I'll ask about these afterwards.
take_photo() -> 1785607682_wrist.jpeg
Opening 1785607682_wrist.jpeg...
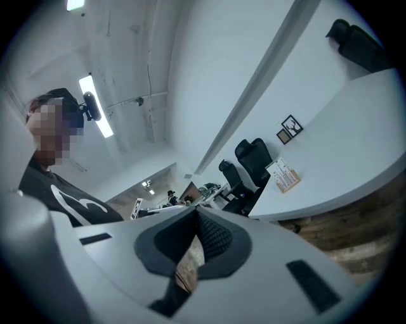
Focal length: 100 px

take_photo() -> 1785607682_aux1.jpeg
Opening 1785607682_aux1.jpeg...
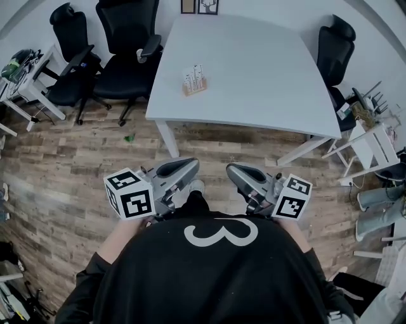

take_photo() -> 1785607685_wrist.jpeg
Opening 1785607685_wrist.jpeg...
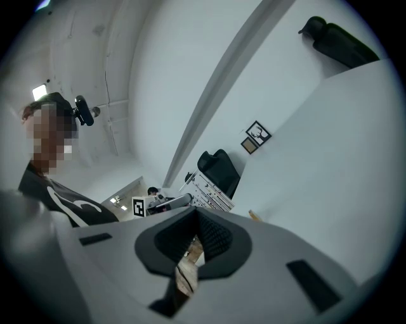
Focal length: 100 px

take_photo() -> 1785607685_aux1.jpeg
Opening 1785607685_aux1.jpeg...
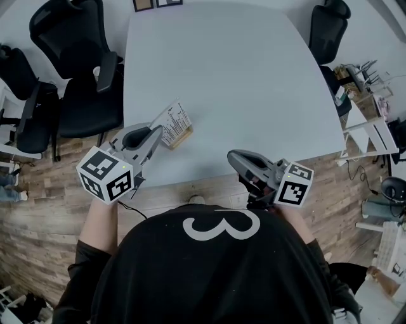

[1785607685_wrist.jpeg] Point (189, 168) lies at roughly 157 centimeters from the camera.
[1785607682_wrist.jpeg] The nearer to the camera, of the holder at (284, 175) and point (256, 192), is the holder at (284, 175).
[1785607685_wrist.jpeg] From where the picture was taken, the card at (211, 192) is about 24 centimeters away.
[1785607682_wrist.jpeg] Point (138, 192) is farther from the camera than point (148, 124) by 201 centimeters.
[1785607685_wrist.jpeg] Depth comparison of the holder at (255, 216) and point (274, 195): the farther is point (274, 195).
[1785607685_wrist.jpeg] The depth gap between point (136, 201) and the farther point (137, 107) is 114 centimeters.
